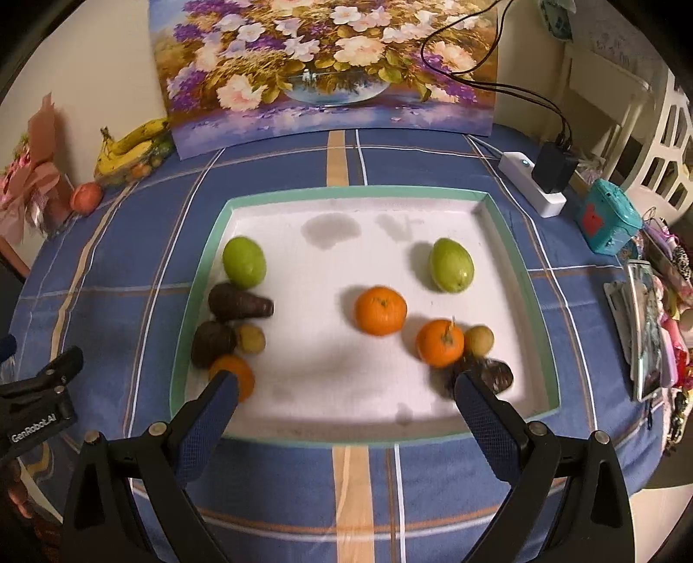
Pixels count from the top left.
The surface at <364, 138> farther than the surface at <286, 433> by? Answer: 19 centimetres
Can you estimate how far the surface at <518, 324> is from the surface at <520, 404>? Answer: 7 centimetres
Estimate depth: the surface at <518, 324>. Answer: 20 centimetres
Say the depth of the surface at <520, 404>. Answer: 17 centimetres
